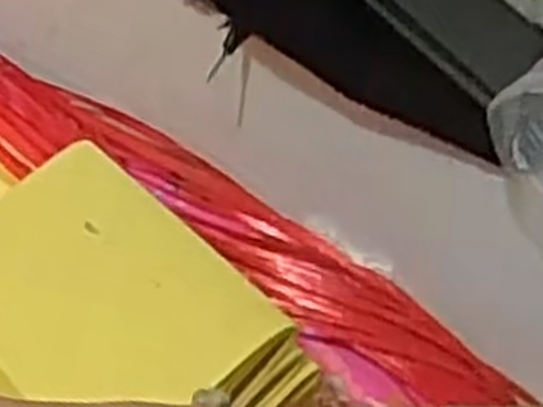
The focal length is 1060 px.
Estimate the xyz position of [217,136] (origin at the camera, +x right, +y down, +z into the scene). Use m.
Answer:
(-0.034, -0.042, 0.663)

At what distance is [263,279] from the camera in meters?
0.613

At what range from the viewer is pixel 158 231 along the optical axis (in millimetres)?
525

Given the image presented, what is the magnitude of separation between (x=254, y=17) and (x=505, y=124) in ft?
0.498

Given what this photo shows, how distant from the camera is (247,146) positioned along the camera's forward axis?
0.649 metres

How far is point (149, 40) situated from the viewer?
67.7 cm

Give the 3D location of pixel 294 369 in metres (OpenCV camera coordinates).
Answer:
(0.009, 0.075, 0.503)

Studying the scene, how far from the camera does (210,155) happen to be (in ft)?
2.226

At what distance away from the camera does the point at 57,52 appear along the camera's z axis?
0.749m

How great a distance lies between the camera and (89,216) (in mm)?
522

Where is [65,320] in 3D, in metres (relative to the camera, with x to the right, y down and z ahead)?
(-0.100, 0.056, 0.509)

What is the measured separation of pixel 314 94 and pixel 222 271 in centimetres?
14.1

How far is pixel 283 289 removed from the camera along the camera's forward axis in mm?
610

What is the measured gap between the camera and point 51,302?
50.9cm
